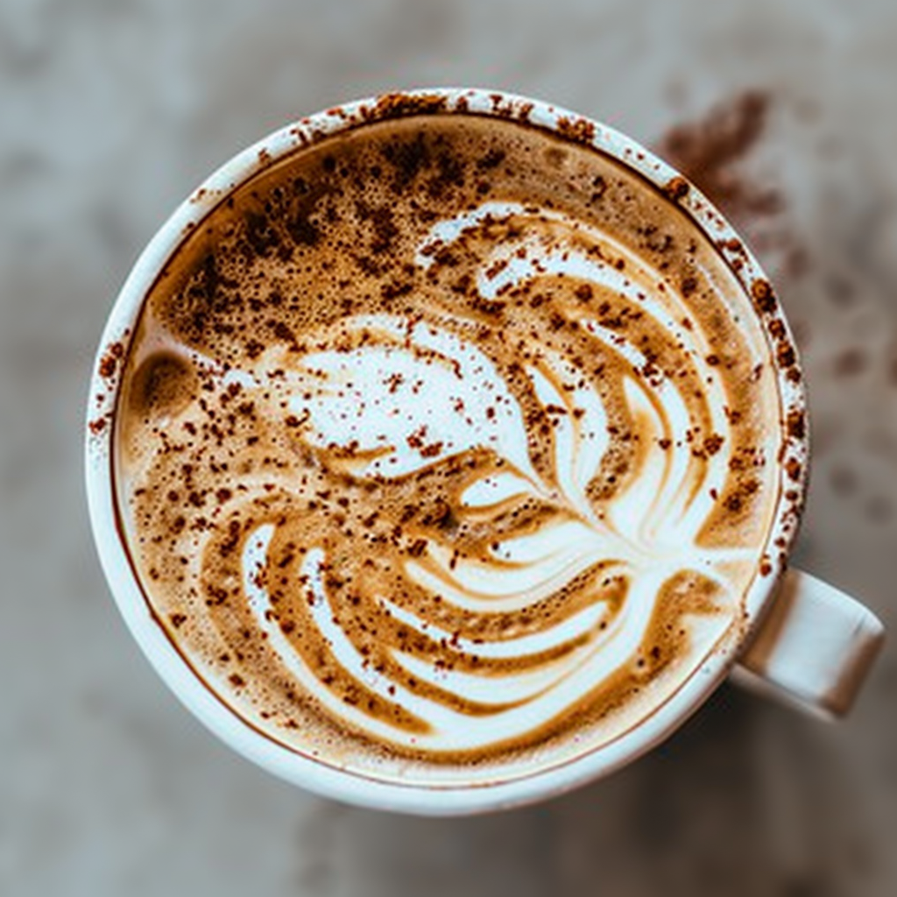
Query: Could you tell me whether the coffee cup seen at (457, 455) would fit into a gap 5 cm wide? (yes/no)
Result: No
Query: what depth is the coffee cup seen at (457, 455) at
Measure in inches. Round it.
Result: 12 in
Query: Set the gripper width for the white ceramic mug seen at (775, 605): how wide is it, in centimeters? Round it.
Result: 9 cm
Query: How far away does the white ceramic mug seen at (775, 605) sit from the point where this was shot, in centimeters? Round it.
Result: 29 cm
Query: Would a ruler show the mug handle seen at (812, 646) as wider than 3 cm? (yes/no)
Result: No
